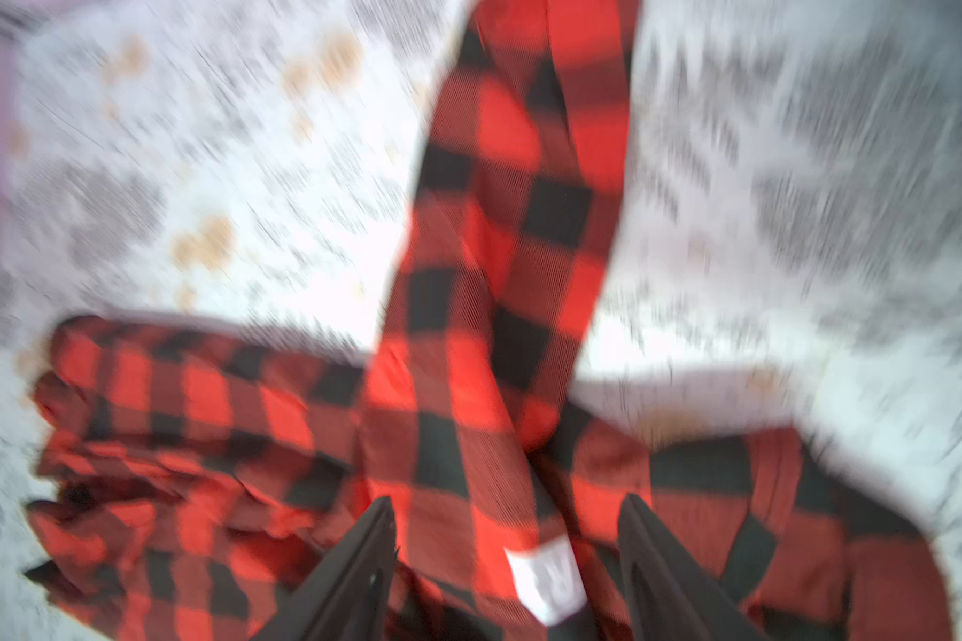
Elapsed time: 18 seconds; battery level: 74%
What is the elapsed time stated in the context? 18 seconds
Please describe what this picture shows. The picture shows a crumpled red and black checked cloth item lying on a mottled white and grey surface, with two gripper fingers at the bottom edge.
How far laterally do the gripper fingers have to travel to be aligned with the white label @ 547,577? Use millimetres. right by 20 mm
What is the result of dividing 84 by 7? Dividing 84 by 7 gives 12.
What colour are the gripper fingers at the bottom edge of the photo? The gripper fingers are black.
